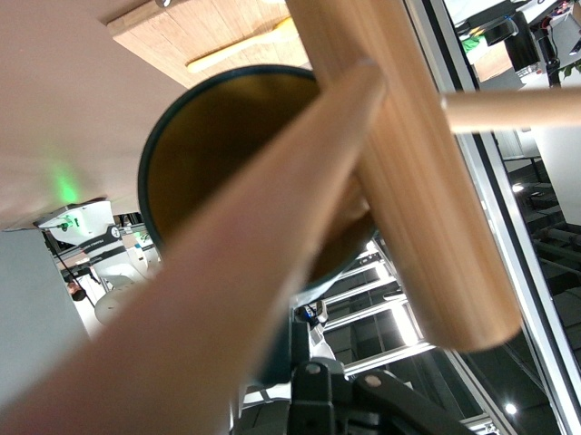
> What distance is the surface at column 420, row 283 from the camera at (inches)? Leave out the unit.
3.2
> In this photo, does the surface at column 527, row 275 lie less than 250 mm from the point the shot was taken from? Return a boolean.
False
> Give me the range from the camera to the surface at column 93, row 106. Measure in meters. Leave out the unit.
0.515
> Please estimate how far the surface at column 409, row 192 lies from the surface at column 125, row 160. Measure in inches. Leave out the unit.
35.2
